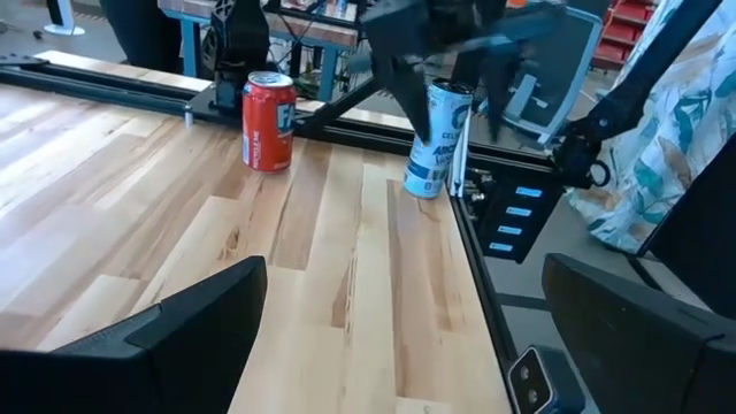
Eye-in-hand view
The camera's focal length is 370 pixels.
Aiming the tool tip at the red can near (x=269, y=92) without moving forward requires 5.3 inches left and 1.4 inches up.
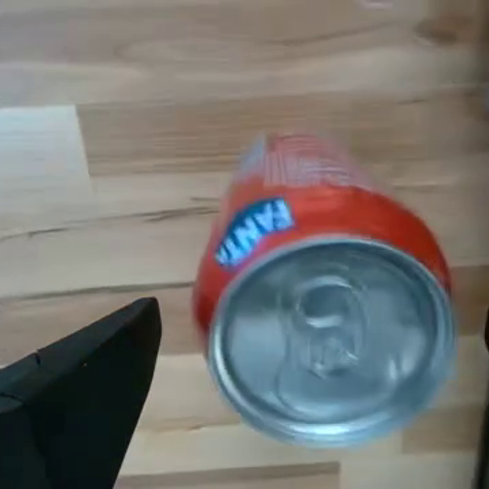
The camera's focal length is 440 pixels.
Aiming the tool tip at the can near (x=325, y=311) without moving forward requires 0.1 inches left and 0.3 inches up.
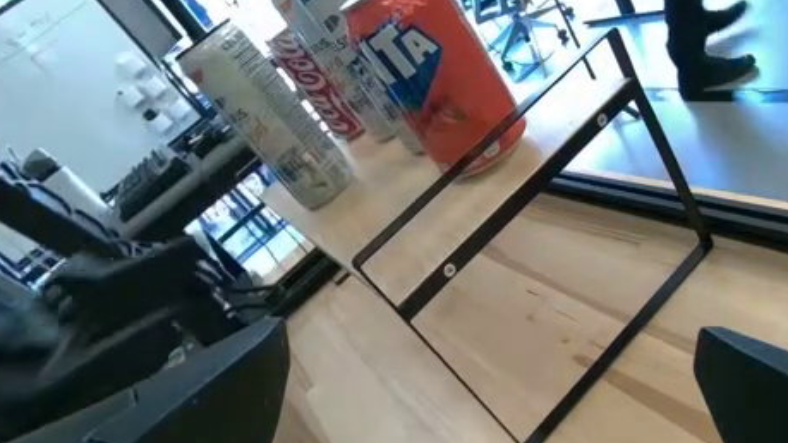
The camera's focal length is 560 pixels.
Aiming the tool tip at the red can near (x=411, y=30) without moving forward requires 1.3 inches left and 2.5 inches up.
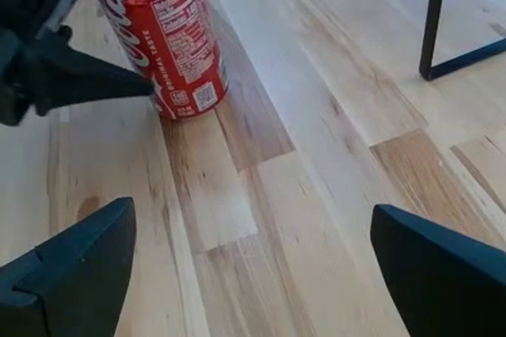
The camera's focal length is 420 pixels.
Aiming the tool tip at the red can near (x=155, y=7) without moving forward requires 2.0 inches left and 1.9 inches up.
